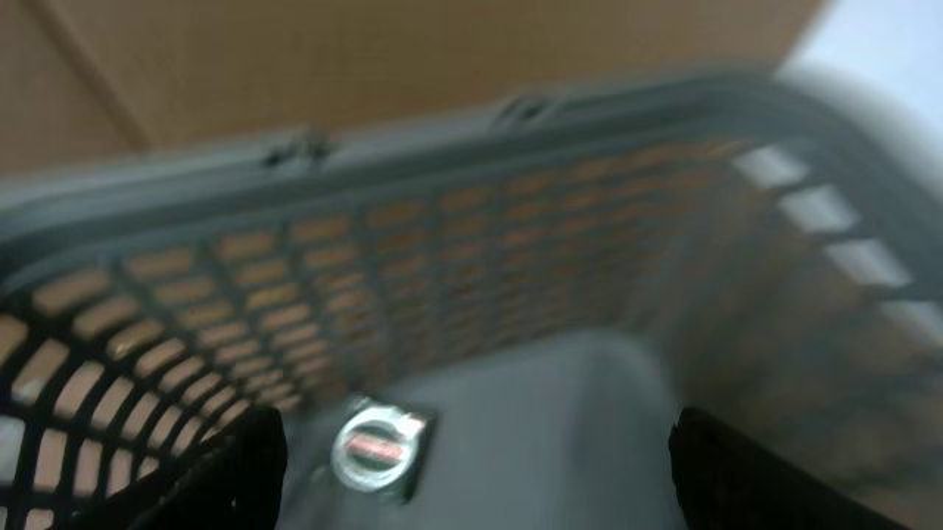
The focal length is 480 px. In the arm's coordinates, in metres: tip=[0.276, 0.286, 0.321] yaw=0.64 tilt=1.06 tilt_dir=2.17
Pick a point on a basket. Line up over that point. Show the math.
Basket: pixel (283, 270)
Spot straight below the gripper: below the image
Offset right in the image: about -0.093 m
Offset up in the image: about 0.115 m
Image right, in the arm's axes = (cos(yaw), sin(yaw)) = (cos(0.64), sin(0.64)) = (0.802, 0.597)
Image up, in the arm's axes = (-sin(yaw), cos(yaw)) = (-0.597, 0.802)
Move = offset right * image right + offset up * image up = -0.093 * (0.802, 0.597) + 0.115 * (-0.597, 0.802) = (-0.143, 0.037) m
Goal = tip + move = (0.276, 0.286) + (-0.143, 0.037) = (0.133, 0.323) m
Length of the move = sqrt((-0.143)^2 + 0.037^2) = 0.148 m
Lined up before moving (within 0.02 m)? 0.148 >= 0.02, so no
